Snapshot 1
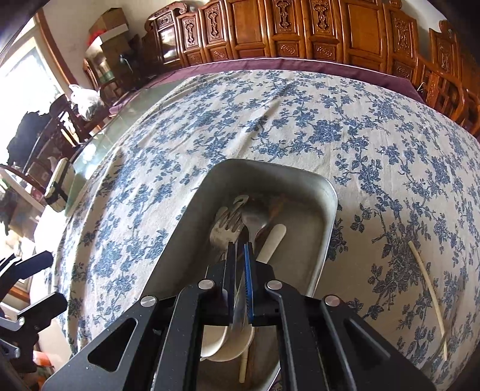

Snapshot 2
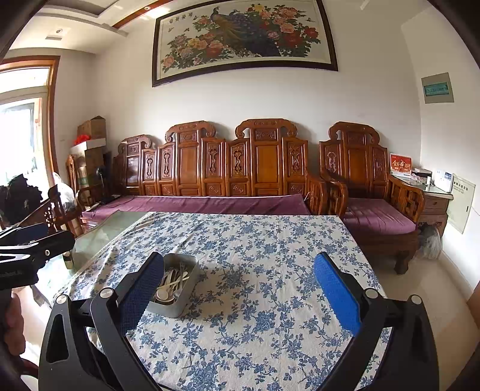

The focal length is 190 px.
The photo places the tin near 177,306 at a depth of 377 mm.
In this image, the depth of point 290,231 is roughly 763 mm.
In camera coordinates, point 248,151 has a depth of 1518 mm.
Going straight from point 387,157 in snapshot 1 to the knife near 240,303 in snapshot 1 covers 270 mm.
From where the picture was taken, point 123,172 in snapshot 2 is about 1797 mm away.
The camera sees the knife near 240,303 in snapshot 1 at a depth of 114 mm.
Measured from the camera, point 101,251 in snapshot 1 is 226 mm away.
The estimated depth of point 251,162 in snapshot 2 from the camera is 1521 mm.
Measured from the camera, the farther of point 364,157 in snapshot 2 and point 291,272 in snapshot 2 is point 364,157 in snapshot 2.
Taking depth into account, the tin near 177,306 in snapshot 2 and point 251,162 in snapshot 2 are 1312 mm apart.
